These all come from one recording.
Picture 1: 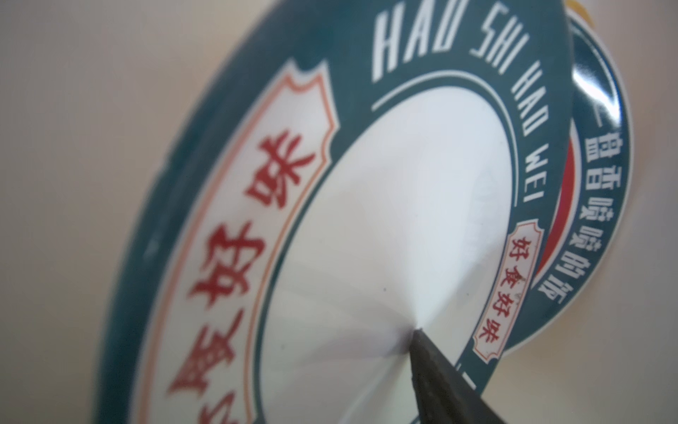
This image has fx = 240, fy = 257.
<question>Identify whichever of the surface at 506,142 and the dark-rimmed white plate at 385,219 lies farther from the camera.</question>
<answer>surface at 506,142</answer>
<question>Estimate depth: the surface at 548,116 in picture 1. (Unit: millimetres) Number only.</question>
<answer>107</answer>
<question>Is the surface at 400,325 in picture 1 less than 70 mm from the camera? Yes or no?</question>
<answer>no</answer>
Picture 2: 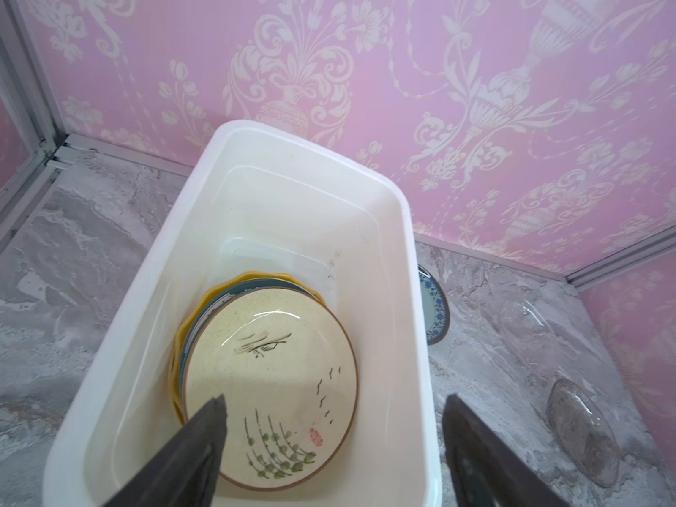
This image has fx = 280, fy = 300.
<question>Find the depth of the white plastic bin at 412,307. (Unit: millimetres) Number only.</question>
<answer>271</answer>
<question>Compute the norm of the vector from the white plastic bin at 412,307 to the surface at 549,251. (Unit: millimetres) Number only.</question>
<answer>649</answer>
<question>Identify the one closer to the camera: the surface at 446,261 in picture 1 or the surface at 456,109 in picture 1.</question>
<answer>surface at 456,109 in picture 1</answer>
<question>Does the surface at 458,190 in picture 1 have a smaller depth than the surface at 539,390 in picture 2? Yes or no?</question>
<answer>yes</answer>
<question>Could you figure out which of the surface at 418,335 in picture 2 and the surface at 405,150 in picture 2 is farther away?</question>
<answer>surface at 405,150 in picture 2</answer>
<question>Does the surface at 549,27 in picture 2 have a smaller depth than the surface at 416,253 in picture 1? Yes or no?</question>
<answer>no</answer>
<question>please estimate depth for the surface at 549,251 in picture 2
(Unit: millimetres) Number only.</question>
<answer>725</answer>
